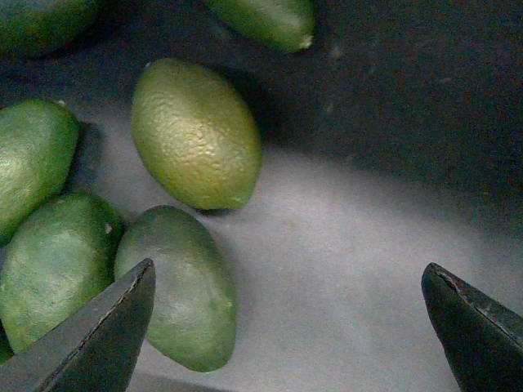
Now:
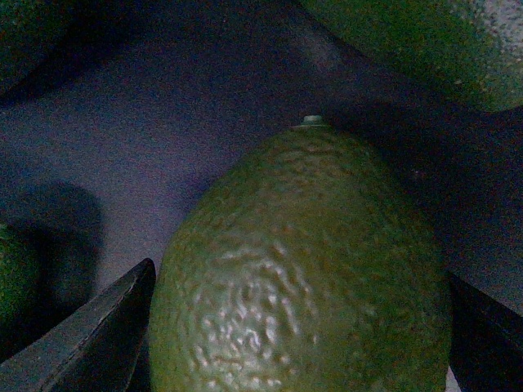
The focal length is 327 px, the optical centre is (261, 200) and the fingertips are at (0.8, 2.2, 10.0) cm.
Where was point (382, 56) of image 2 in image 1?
[242, 28]
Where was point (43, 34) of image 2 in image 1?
[82, 17]
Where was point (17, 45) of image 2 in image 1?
[66, 23]
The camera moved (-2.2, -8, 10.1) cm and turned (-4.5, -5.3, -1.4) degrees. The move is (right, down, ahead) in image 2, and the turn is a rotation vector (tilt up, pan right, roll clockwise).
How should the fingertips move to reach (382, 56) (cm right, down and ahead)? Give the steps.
Same point in image 1: (242, 28)
Lens distortion: small
With the camera's turn undone = (242, 28) rotated by (4.5, 5.3, 1.4) degrees = (277, -6)
Shift in x = 277 − 382 = -105 px
Pixels from centre = 277 − 261 = 16 px
Depth = (focal length × move right − pixels from centre × move ahead) / shift = (327 × (-2.2) − 16 × 10.1) / (-105) = (-719.4 − 161.6) / (-105) = -881 / (-105) = 8.4 cm
Right of the camera = (x − centre x) × depth / focal length = (382 − 261) × 8.4 / 327 = 3.1 cm
Down from the camera = (y − centre y) × depth / focal length = (56 − 200) × 8.4 / 327 = -3.7 cm
From the fingertips = (right, down, depth) − fingertips = (3.1, -3.7, 8.4) − (0.8, 2.2, 10.0) = (2.3, -5.9, -1.6) cm
Between the fingers? no
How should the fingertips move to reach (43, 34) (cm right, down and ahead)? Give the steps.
Same point in image 1: (82, 17)
Lens distortion: small
With the camera's turn undone = (82, 17) rotated by (4.5, 5.3, 1.4) degrees = (117, -13)
Shift in x = 117 − 43 = 74 px
Pixels from centre = 117 − 261 = -144 px
Depth = (focal length × move right − pixels from centre × move ahead) / shift = (327 × (-2.2) − (-144) × 10.1) / 74 = (-719.4 − (-1454.4)) / 74 = 735 / 74 = 9.9 cm
Right of the camera = (x − centre x) × depth / focal length = (43 − 261) × 9.9 / 327 = -6.6 cm
Down from the camera = (y − centre y) × depth / focal length = (34 − 200) × 9.9 / 327 = -5.0 cm
From the fingertips = (right, down, depth) − fingertips = (-6.6, -5.0, 9.9) − (0.8, 2.2, 10.0) = (-7.4, -7.2, -0.1) cm
Between the fingers? no
